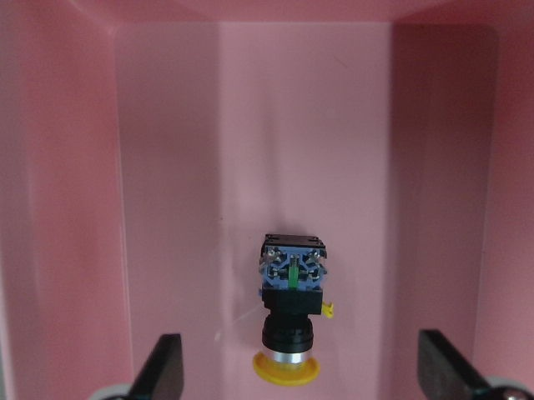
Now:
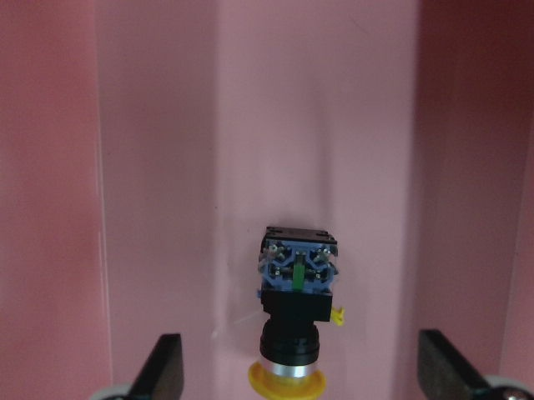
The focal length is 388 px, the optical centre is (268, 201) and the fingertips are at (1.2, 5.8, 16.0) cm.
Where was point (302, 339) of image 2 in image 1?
[298, 330]
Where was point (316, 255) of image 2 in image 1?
[308, 258]
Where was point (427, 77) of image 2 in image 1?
[400, 102]
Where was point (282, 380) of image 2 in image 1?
[282, 366]
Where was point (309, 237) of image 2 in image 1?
[301, 242]
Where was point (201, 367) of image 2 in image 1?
[211, 358]
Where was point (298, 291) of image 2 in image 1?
[294, 289]
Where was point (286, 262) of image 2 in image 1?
[283, 264]
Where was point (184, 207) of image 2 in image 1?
[194, 220]
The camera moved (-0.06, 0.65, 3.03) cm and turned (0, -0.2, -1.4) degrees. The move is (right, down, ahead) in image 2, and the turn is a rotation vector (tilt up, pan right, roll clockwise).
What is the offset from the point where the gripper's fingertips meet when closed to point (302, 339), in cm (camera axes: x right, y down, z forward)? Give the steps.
In image 1: (298, 330)
Lens distortion: small
With the camera's turn undone = (298, 330) rotated by (0, 0.2, 1.4) degrees = (296, 331)
Disparity in y = 331 − 339 = -8 px, too small to triangulate
Estimated depth ≈ 17.7 cm
Right of the camera = (x − centre x) × depth ÷ focal length = (302 − 268) × 17.7 ÷ 388 = 1.6 cm
Down from the camera = (y − centre y) × depth ÷ focal length = (339 − 201) × 17.7 ÷ 388 = 6.3 cm
Offset = (right, down, depth) − fingertips = (1.6, 6.3, 17.7) − (1.2, 5.8, 16.0) = (0.4, 0.5, 1.7) cm
Between the fingers? no
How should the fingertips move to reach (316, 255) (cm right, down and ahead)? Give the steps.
In image 1: (308, 258)
Lens distortion: small
With the camera's turn undone = (308, 258) rotated by (0, 0.2, 1.4) degrees = (308, 259)
Disparity in x = 308 − 316 = -8 px, too small to triangulate
Estimated depth ≈ 17.6 cm
Right of the camera = (x − centre x) × depth ÷ focal length = (316 − 268) × 17.6 ÷ 388 = 2.2 cm
Down from the camera = (y − centre y) × depth ÷ focal length = (255 − 201) × 17.6 ÷ 388 = 2.4 cm
Offset = (right, down, depth) − fingertips = (2.2, 2.4, 17.6) − (1.2, 5.8, 16.0) = (1.0, -3.4, 1.6) cm
Between the fingers? no
